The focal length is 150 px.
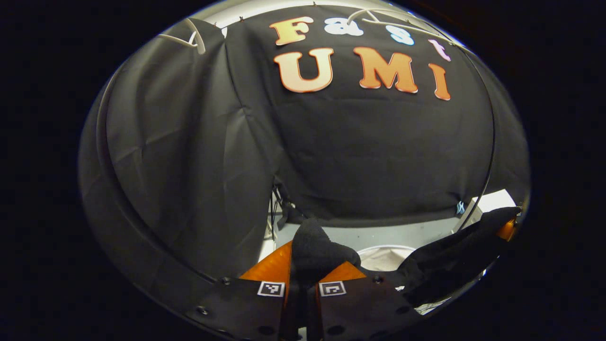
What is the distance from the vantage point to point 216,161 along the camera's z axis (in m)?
0.666

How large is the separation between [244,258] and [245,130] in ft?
2.876

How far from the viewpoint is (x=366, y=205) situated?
913 millimetres

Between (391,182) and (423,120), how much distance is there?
0.466 m

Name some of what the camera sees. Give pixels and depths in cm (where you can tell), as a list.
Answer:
- black rack pole [492, 157]
- black garment [312, 244]: 11.9 cm
- laundry hamper [384, 247]: 47.0 cm

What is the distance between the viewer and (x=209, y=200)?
2.017ft

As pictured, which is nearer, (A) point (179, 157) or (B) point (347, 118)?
(A) point (179, 157)

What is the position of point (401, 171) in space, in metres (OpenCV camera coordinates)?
(0.580, -0.005, 0.748)

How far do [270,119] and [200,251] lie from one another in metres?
0.900

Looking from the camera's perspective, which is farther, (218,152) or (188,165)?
(218,152)

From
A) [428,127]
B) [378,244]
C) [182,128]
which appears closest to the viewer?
[182,128]

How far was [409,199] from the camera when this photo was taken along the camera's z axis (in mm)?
778

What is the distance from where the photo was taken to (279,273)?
80 millimetres

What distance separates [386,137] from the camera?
2.353 feet

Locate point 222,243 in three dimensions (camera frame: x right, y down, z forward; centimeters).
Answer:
(-42.2, 43.0, 63.7)

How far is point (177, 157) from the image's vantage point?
45.8 centimetres

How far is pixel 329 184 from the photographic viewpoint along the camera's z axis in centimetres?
92.2

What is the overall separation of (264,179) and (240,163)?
8.06 inches
